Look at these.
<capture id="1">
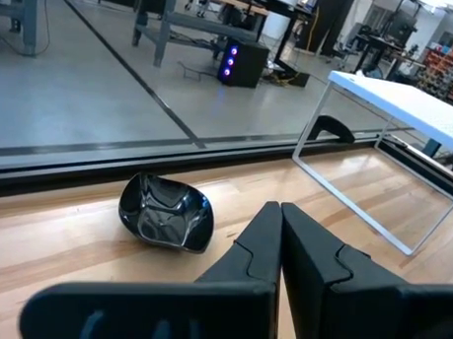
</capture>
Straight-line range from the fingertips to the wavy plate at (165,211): 0.213m.
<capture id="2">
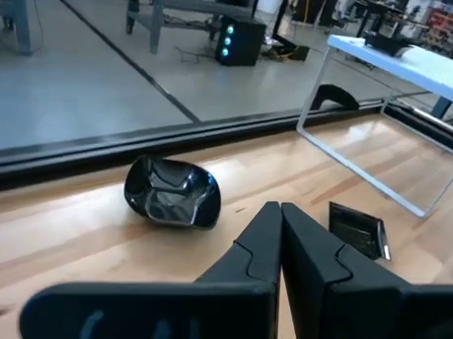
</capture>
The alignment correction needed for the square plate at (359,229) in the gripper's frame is 0.101m to the right and 0.126m down.
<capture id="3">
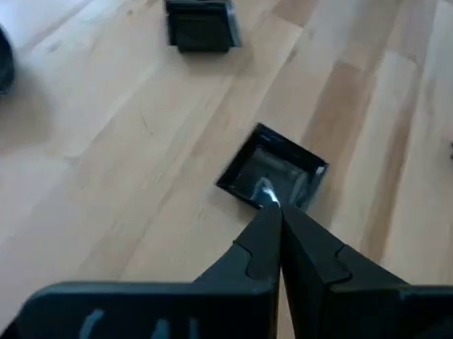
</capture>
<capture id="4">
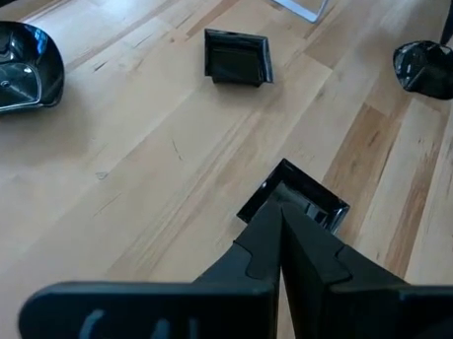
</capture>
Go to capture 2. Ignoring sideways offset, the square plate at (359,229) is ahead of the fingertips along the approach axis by 0.200m.
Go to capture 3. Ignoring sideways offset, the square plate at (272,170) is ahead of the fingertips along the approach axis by 0.125m.
